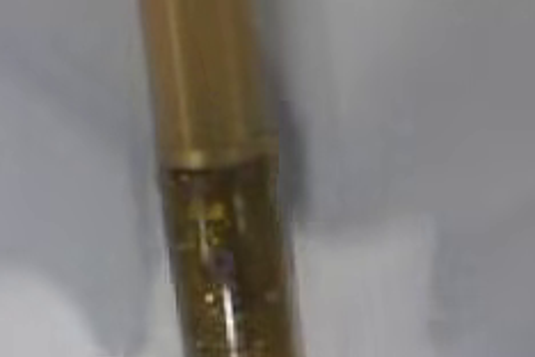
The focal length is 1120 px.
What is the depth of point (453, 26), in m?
0.136
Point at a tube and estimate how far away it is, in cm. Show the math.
Pixel: (216, 136)
Edges: (183, 338), (294, 325)
Span in pixels = √((294 − 183)² + (338 − 325)²) = 112 px
True span ≈ 1.4 cm
Depth = focal length × true span ÷ span in pixels = 1120 × 1.4 ÷ 112 = 14.0 cm
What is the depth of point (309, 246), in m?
0.144
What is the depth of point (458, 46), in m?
0.137
